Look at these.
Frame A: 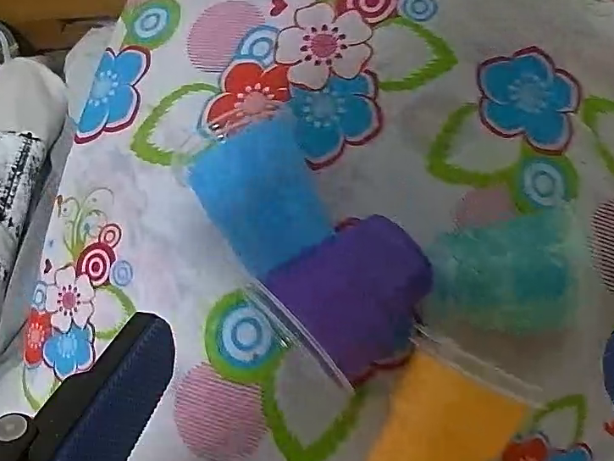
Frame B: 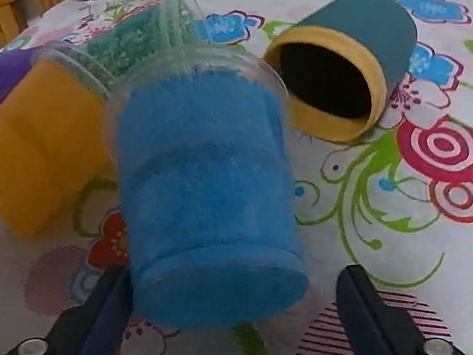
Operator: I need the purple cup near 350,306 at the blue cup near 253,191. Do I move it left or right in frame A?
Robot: left
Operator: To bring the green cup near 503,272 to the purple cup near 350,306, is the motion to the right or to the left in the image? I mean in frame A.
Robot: left
